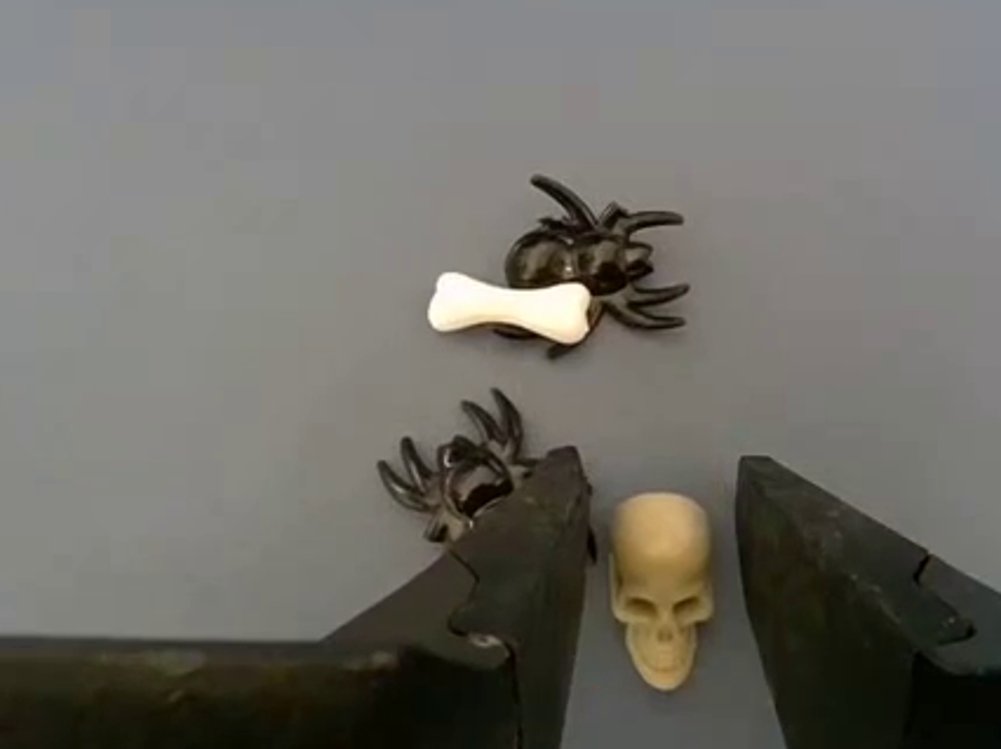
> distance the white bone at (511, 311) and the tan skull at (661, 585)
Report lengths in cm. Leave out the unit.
4.6
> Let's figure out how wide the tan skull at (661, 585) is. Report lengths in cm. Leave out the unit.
1.4
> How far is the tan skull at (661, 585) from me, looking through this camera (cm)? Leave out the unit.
10.1
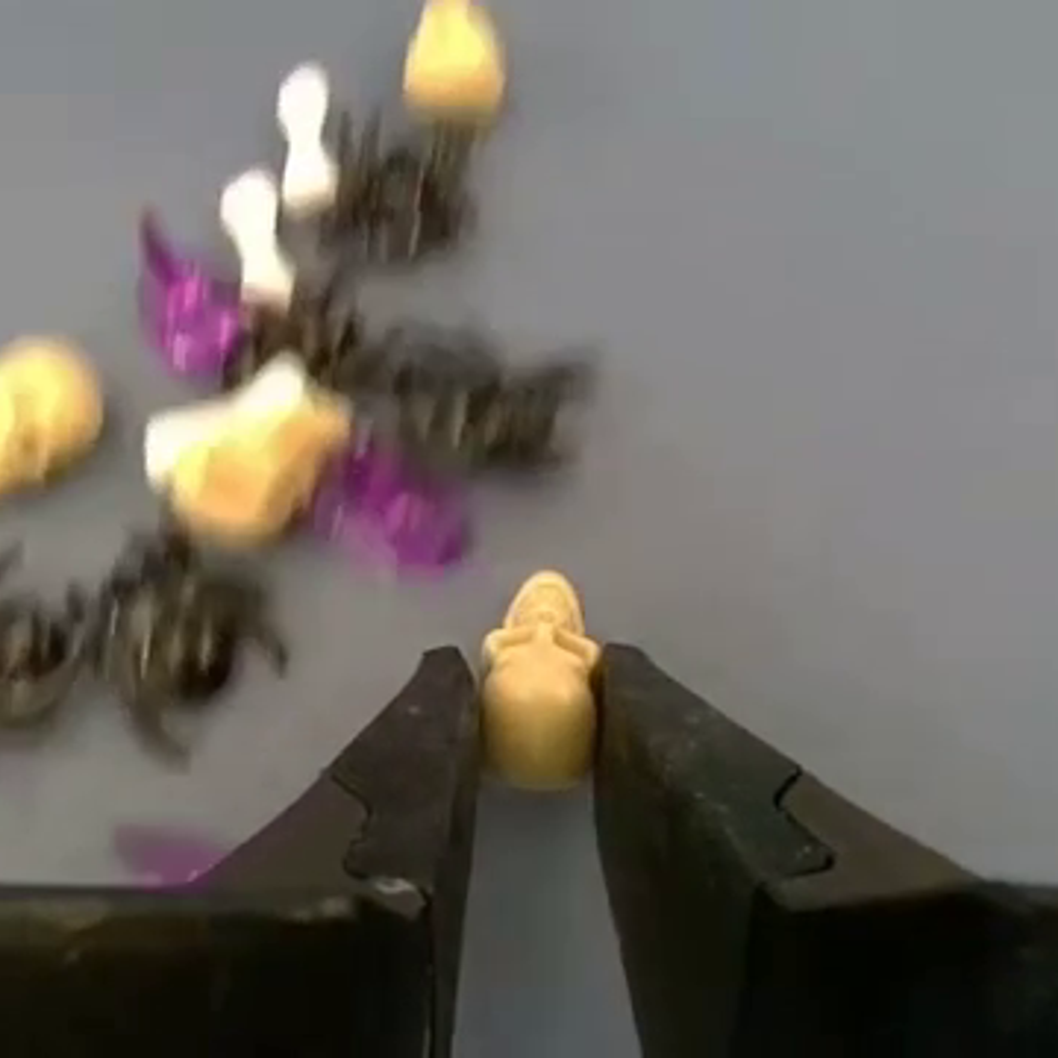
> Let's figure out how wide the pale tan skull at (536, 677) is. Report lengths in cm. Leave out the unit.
1.1
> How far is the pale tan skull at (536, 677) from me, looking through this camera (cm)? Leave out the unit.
9.7
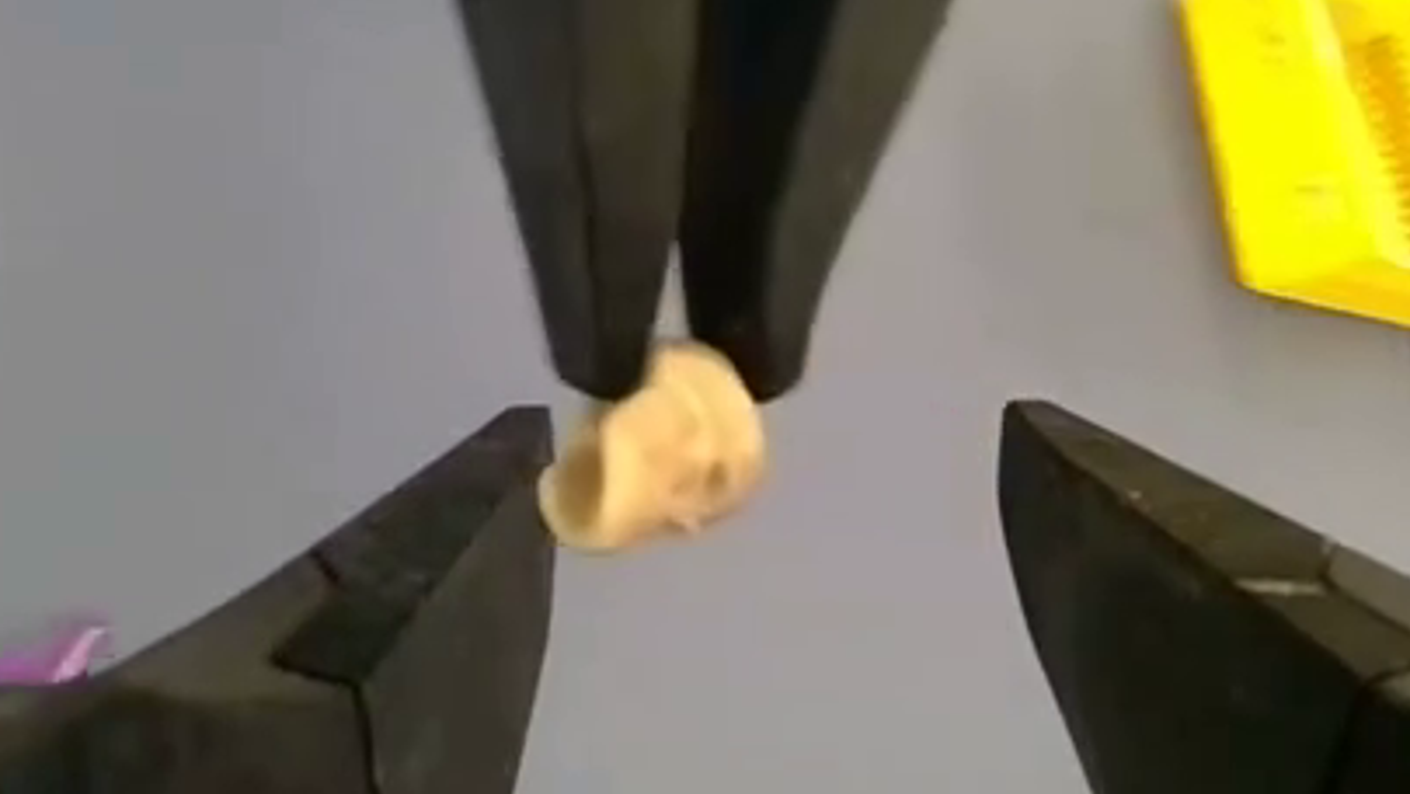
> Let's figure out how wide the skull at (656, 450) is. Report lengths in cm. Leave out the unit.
1.9
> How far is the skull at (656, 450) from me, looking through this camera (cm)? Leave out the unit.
9.1
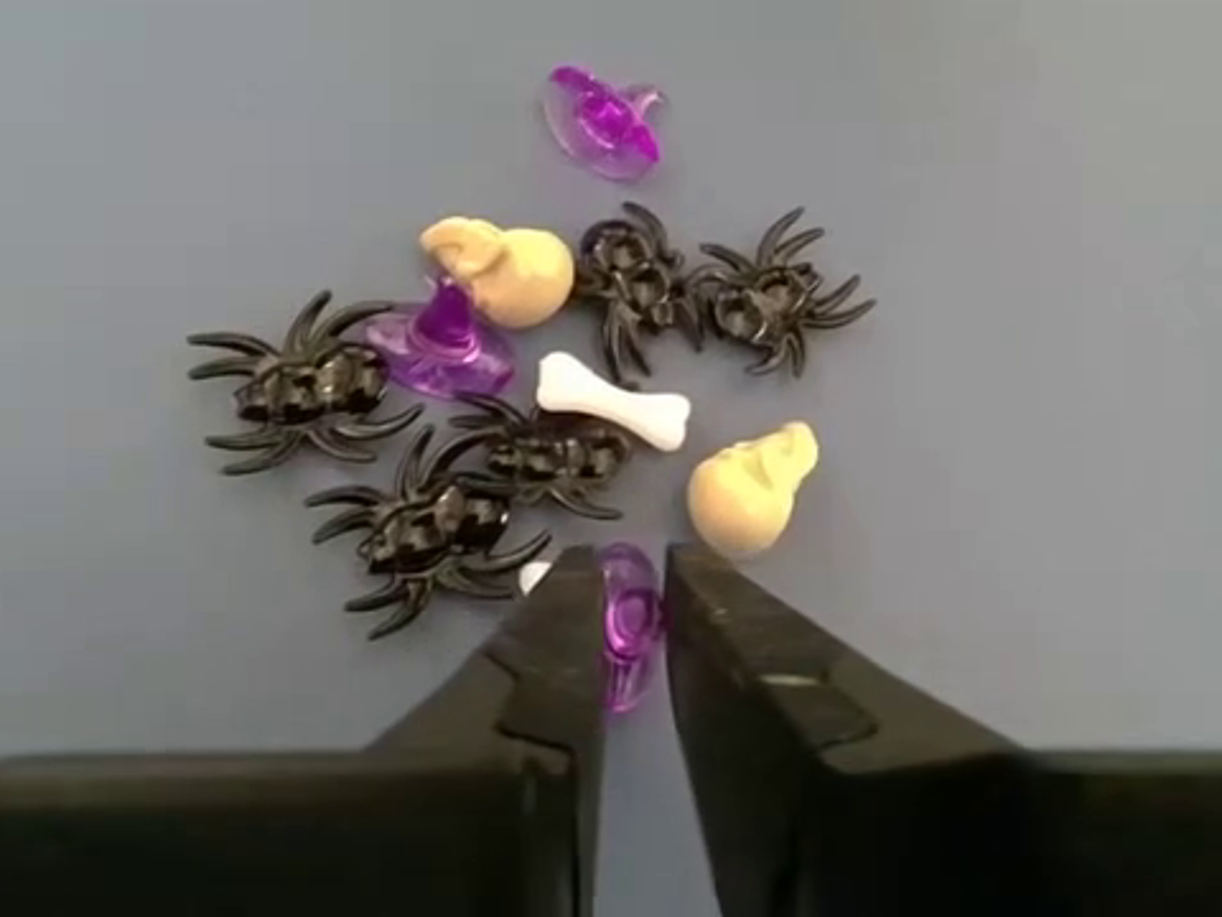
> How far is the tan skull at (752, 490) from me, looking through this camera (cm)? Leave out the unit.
12.1
